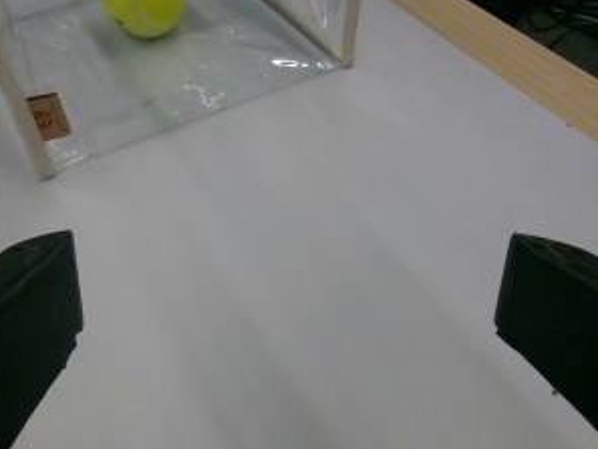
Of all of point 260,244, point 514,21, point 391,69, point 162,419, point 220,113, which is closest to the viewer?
point 162,419

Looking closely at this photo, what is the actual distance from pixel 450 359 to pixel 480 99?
207mm

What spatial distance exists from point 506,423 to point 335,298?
0.096 metres

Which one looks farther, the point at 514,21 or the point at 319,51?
the point at 514,21

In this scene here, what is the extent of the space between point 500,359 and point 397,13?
312 millimetres

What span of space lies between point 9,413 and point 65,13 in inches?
16.57

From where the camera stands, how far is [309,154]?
0.299 m

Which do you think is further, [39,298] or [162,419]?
[162,419]

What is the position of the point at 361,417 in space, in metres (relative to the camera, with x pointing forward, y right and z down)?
(0.208, 0.029, 0.090)

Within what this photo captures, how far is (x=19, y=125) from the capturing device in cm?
23.4

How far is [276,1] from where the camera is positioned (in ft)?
1.302

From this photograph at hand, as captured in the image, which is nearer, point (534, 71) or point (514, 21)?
point (534, 71)

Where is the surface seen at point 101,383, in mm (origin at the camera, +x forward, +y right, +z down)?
(204, -96, 78)

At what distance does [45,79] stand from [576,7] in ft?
6.202

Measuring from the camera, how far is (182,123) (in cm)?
30.7

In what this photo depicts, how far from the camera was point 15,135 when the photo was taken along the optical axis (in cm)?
28.8

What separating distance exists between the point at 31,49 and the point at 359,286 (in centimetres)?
33.0

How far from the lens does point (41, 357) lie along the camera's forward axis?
6.8 cm

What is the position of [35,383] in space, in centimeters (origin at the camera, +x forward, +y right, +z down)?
(6.7, -4.3, 2.6)

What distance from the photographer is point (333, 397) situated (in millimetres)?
212

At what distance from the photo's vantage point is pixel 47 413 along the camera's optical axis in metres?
0.194

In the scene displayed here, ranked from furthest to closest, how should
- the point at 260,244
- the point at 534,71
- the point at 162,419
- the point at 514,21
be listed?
the point at 514,21, the point at 534,71, the point at 260,244, the point at 162,419

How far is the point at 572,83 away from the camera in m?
0.396
